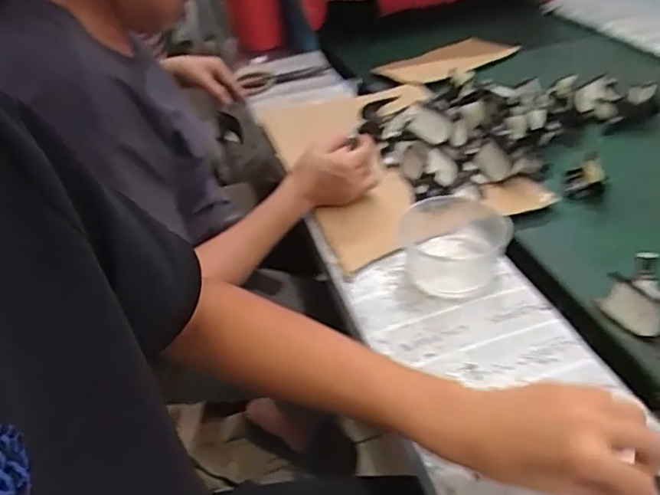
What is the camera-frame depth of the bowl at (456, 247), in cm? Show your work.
Opposite edges: (398, 234), (513, 234)
Actual size across the line of sight ~ 13.0 cm
Size in pixels = 513 - 398 = 115 px
Focal length ~ 550 px
Depth = focal length * actual size / size in pixels = 550 * 13.0 / 115 = 62.2 cm
